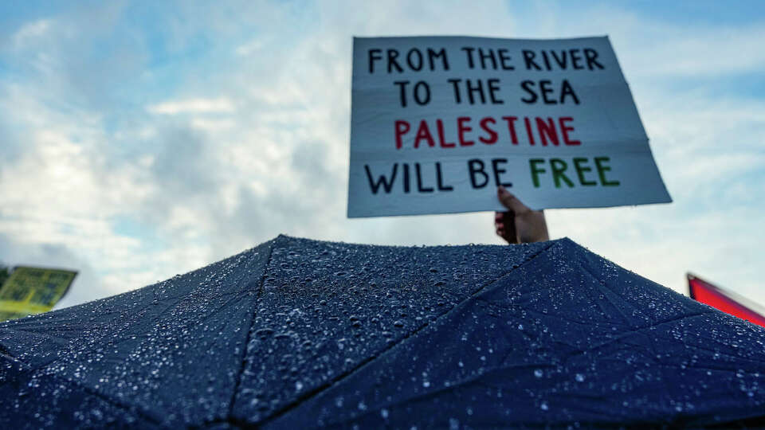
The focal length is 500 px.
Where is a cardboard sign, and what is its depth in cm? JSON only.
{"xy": [494, 127], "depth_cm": 91.8}
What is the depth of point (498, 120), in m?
0.930
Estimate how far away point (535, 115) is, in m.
0.944
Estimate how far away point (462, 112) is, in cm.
93.9
